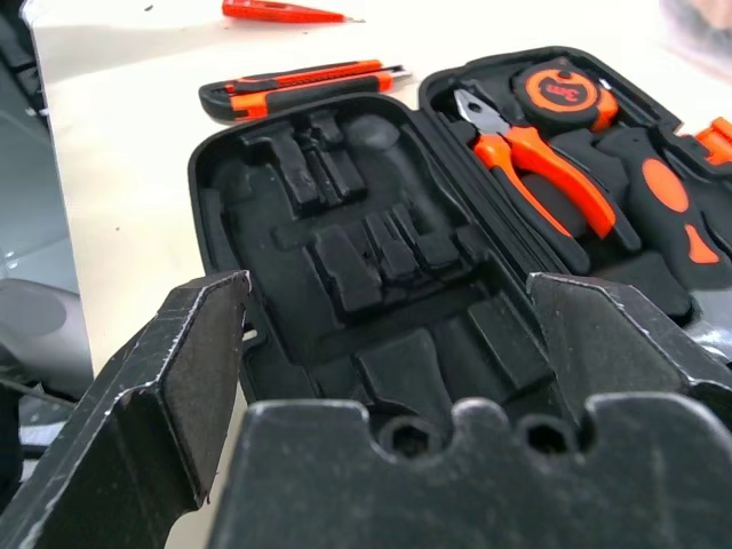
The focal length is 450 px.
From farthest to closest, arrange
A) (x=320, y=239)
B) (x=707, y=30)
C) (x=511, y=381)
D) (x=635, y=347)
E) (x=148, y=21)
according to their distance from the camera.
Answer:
(x=148, y=21), (x=707, y=30), (x=320, y=239), (x=511, y=381), (x=635, y=347)

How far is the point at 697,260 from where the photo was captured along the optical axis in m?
0.220

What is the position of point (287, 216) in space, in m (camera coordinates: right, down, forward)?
(-0.043, -0.033, 0.265)

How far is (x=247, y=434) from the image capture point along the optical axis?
0.049 meters

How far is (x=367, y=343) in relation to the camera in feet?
0.694

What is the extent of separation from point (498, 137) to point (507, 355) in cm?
13.7

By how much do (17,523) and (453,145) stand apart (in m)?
0.256

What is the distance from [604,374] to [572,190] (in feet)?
0.671

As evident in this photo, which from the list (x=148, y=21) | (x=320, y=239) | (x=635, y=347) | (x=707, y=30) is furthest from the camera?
(x=148, y=21)

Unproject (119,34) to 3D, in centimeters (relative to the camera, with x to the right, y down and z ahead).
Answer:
(-20.7, -20.3, 38.5)

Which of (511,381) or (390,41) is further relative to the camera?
(390,41)

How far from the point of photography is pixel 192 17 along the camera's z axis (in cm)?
39.7

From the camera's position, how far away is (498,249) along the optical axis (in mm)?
231

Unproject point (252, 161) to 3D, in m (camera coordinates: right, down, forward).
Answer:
(-0.068, -0.069, 0.282)

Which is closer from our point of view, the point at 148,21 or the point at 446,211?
the point at 446,211

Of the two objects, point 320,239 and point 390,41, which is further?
point 390,41

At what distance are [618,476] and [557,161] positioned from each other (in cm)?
24.6

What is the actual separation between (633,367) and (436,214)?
0.186 m

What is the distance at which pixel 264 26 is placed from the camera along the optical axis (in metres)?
0.383

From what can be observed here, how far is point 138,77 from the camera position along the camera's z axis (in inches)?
13.81

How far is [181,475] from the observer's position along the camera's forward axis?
0.210 feet

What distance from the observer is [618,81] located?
0.295m

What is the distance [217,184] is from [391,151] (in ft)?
0.346
